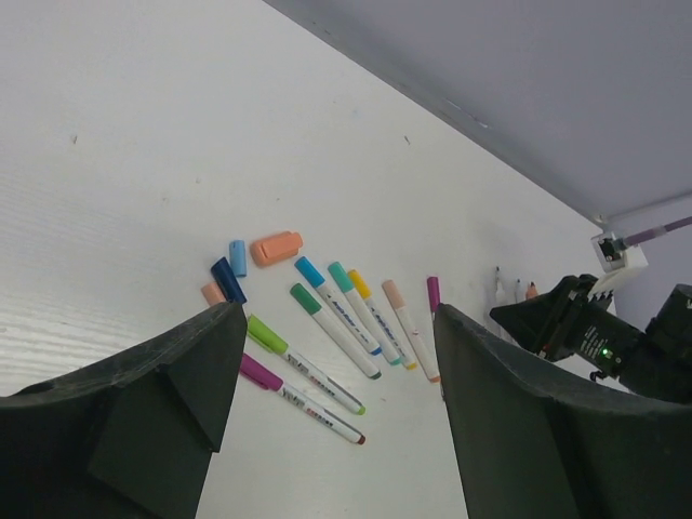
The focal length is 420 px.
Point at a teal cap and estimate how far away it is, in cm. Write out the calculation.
Location: (344, 283)
Edges: (332, 263), (348, 290)
Apparent size = √((348 − 332)² + (290 − 263)²) = 31 px
Real size ≈ 3.1 cm
Depth = focal length × real size / apparent size = 420 × 3.1 / 31 = 42.0 cm
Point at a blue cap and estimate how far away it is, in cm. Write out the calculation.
Location: (304, 265)
Edges: (299, 260), (320, 285)
Apparent size = √((320 − 299)² + (285 − 260)²) = 33 px
Real size ≈ 3.0 cm
Depth = focal length × real size / apparent size = 420 × 3.0 / 33 = 38.2 cm
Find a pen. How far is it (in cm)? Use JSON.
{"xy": [253, 370], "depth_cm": 33.5}
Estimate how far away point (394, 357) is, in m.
0.428
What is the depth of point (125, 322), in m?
0.296
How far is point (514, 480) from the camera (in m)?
0.074
